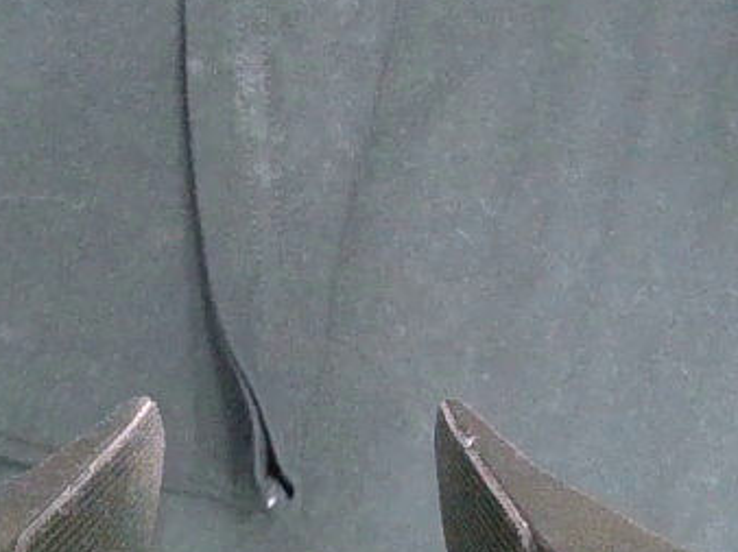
Determine the axial distance between the fingertips and the cloth @ (x=529, y=99).
roughly 13.1 cm
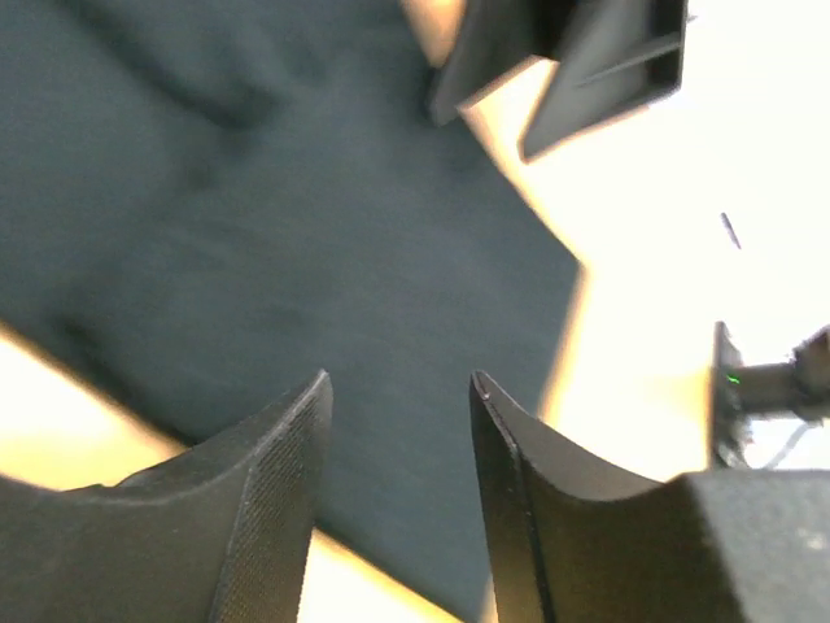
Determine the axial distance between the fingertips and the black cloth @ (x=240, y=210).
roughly 8.0 cm
